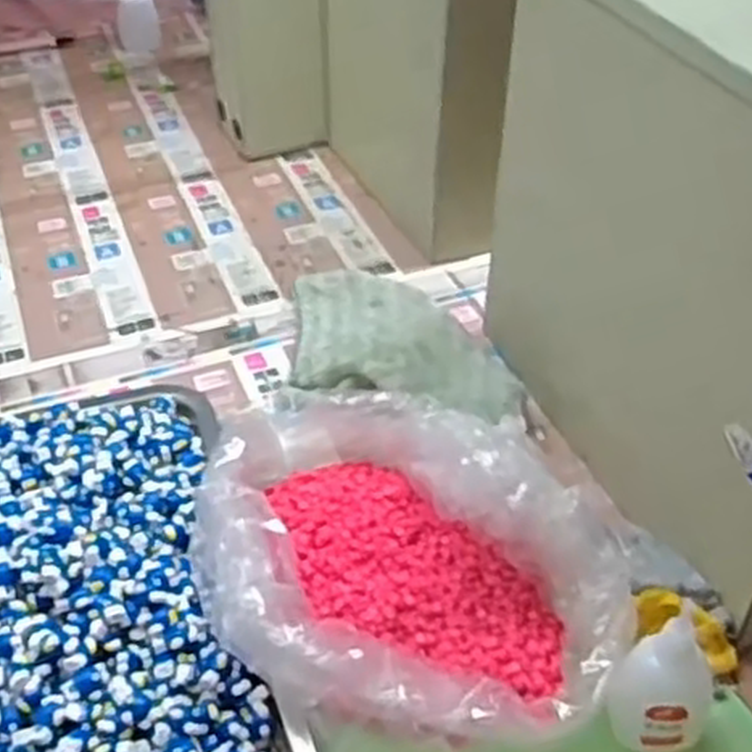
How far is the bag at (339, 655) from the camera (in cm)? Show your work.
Edges: (193, 566), (630, 566)
Actual span ≈ 22.4 cm
Apparent span = 630 - 193 = 437 px
Focal length ≈ 990 px
Depth = focal length * actual span / apparent span = 990 * 22.4 / 437 = 50.7 cm
